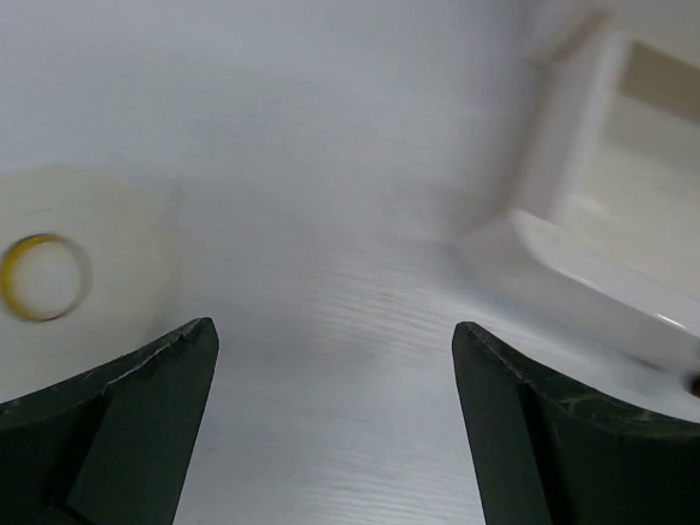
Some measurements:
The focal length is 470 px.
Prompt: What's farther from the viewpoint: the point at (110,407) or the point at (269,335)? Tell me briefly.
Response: The point at (269,335), by depth.

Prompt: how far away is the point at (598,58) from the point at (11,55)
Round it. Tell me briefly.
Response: About 0.29 metres, straight-line.

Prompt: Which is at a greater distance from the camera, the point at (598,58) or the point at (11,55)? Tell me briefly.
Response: the point at (11,55)

